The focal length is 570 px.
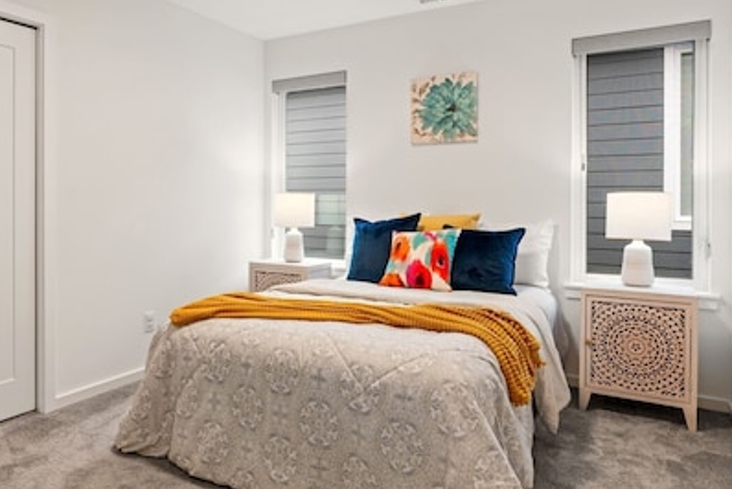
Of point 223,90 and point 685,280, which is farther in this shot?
point 223,90

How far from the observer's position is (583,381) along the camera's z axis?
3.33m

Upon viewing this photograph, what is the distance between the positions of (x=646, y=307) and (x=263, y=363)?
2.05 m

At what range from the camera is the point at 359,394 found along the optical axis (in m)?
2.03

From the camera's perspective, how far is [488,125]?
3868 mm

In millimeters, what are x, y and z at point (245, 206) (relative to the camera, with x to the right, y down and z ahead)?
(-990, -314, 4539)

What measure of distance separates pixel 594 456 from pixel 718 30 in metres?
2.37

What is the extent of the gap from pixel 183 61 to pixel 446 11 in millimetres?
1889

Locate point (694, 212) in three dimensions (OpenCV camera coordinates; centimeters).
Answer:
(187, -20, 345)

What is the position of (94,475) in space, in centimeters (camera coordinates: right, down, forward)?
(-113, 95, 236)

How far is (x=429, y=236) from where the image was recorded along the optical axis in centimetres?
334

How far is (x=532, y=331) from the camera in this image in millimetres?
2647

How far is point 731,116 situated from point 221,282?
341cm

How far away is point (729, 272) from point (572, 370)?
101cm

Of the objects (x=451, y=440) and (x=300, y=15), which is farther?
(x=300, y=15)

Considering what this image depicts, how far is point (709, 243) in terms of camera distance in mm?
3396

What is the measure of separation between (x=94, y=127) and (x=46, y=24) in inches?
24.6

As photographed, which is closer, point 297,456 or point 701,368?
point 297,456

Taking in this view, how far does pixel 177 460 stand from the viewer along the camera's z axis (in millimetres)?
2388

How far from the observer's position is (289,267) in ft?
13.3

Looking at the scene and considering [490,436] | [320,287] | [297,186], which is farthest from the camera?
[297,186]

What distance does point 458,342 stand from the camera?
214 cm

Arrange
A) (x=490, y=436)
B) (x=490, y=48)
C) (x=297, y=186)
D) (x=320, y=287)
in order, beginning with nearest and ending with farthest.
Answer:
(x=490, y=436) → (x=320, y=287) → (x=490, y=48) → (x=297, y=186)
